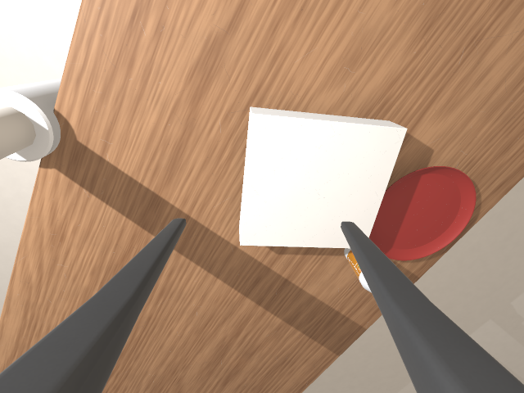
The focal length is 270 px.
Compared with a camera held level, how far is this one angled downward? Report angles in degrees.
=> about 62°
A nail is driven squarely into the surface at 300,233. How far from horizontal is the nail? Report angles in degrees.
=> about 90°
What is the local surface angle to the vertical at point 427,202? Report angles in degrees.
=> about 90°
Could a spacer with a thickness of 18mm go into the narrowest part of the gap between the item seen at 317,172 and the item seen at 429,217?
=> nope
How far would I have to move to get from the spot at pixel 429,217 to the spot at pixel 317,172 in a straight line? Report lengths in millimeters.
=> about 261mm
